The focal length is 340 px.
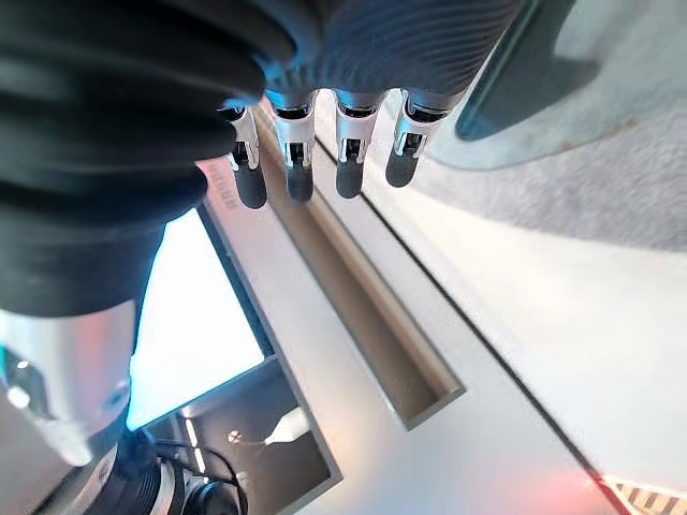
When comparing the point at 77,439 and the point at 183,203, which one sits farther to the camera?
the point at 77,439

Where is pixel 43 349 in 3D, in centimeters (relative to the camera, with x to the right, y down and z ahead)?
(-9.0, 2.4, 10.8)

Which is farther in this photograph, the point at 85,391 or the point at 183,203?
the point at 85,391

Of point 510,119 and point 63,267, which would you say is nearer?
point 63,267

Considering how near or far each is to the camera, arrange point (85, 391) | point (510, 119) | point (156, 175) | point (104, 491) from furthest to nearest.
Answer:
1. point (510, 119)
2. point (104, 491)
3. point (85, 391)
4. point (156, 175)

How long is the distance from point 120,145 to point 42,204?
17 mm

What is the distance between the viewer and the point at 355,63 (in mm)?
76

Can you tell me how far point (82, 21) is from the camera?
0.036 m

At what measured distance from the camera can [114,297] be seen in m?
0.102

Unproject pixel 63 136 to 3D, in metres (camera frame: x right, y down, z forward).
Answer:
(-0.034, -0.018, 0.044)

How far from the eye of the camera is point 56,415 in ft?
0.458

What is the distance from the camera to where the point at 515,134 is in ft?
1.888

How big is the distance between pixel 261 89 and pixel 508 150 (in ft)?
2.156

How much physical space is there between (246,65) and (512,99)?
621 millimetres

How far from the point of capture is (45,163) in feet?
0.152

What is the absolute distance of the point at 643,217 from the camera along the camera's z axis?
0.764 m

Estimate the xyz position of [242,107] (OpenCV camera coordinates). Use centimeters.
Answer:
(-2.1, -4.1, 8.4)

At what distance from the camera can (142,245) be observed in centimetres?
7.7

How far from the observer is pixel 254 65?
6.2cm

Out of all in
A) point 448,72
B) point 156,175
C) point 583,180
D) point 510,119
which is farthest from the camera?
point 583,180

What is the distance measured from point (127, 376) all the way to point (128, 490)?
0.216 metres
